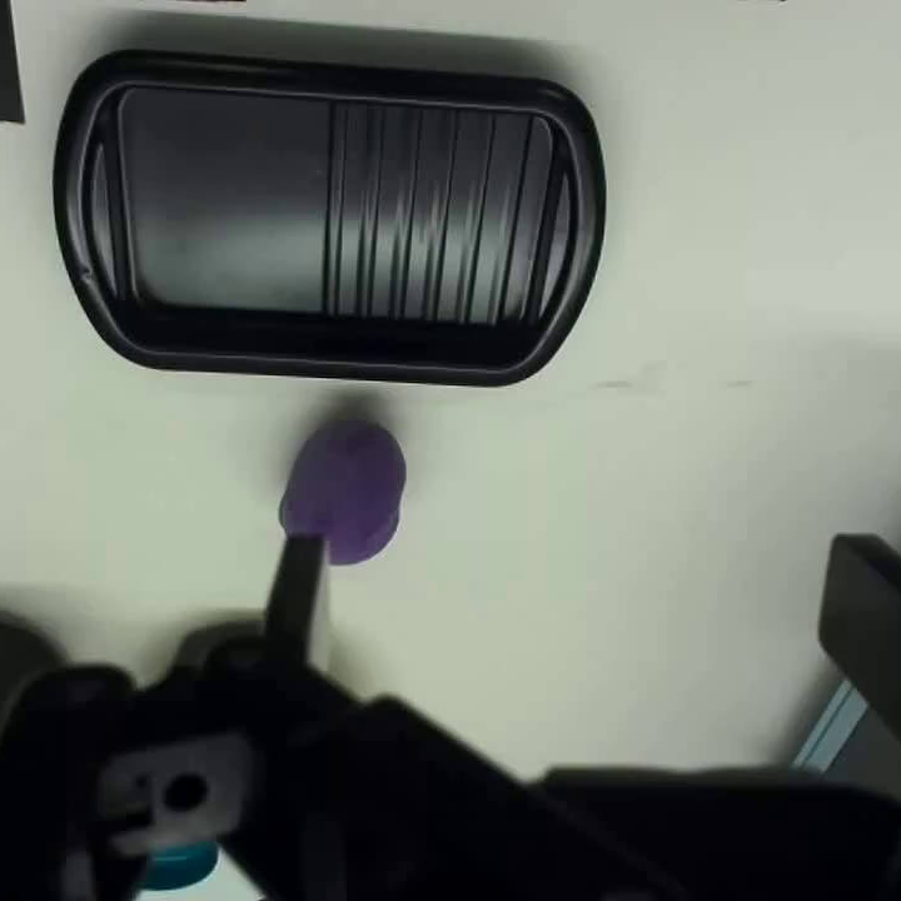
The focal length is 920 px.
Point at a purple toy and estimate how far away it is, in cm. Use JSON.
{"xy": [351, 471], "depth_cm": 48.5}
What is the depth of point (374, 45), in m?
0.412
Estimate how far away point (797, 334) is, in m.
0.498
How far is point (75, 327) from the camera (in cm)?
48.8
